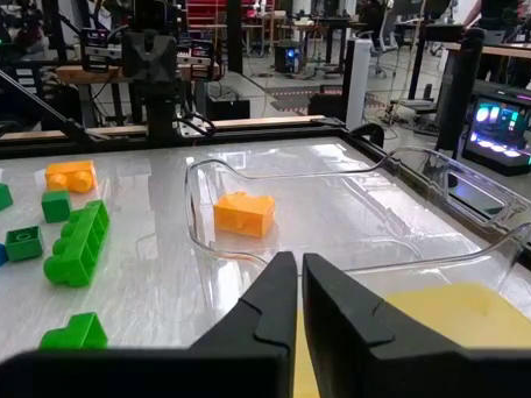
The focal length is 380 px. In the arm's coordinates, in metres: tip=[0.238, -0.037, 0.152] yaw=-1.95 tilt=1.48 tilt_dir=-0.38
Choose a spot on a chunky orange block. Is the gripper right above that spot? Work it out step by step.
Chunky orange block: at (245, 211)
Spot straight below the gripper: below the image
Error right in the image: about -0.025 m
Error up in the image: about 0.302 m
Image right, in the arm's axes = (cos(yaw), sin(yaw)) = (cos(-1.95), sin(-1.95)) = (-0.370, -0.929)
Image up, in the arm's axes = (-sin(yaw), cos(yaw)) = (0.929, -0.370)
Move = error right * image right + error up * image up = -0.025 * (-0.370, -0.929) + 0.302 * (0.929, -0.370) = (0.290, -0.089) m
Goal = tip + move = (0.238, -0.037) + (0.290, -0.089) = (0.528, -0.126) m
Distance to move = sqrt(0.290^2 + (-0.089)^2) = 0.303 m
Lined up (within 0.02 m)? 0.303 >= 0.02, so no
